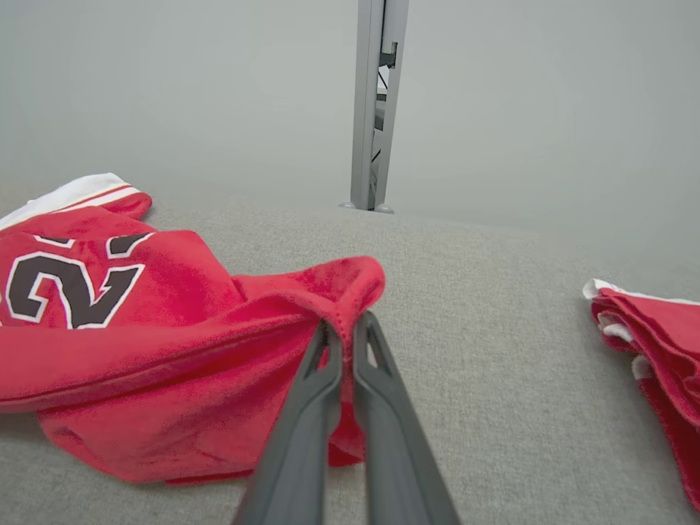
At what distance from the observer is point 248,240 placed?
1.019ft

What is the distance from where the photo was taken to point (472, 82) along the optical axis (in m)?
0.548

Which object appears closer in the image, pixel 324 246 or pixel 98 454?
pixel 98 454

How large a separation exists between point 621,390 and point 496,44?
1.629 feet

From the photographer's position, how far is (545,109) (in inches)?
21.63

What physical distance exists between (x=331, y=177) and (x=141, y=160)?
0.388 meters

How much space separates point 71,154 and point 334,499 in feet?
2.871

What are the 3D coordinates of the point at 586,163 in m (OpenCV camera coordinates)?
(0.382, -0.159, 0.583)

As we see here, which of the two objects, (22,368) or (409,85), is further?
(409,85)

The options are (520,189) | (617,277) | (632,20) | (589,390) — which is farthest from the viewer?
(520,189)

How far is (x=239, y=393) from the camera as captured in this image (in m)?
0.120

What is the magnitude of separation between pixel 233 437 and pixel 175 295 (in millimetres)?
80

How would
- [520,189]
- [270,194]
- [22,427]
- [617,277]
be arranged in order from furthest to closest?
[270,194]
[520,189]
[617,277]
[22,427]

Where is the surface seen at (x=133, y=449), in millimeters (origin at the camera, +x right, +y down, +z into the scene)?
(-79, 69, 129)

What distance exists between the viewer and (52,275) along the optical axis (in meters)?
0.186

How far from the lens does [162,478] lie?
0.477 ft

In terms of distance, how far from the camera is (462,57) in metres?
0.531

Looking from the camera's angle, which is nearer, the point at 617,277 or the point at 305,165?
the point at 617,277

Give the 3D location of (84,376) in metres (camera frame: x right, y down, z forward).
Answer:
(-0.092, 0.040, 0.121)

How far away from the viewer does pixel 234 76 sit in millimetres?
590

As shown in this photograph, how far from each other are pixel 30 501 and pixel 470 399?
0.206 m

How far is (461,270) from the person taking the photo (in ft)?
0.981

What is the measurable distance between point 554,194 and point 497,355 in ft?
1.665
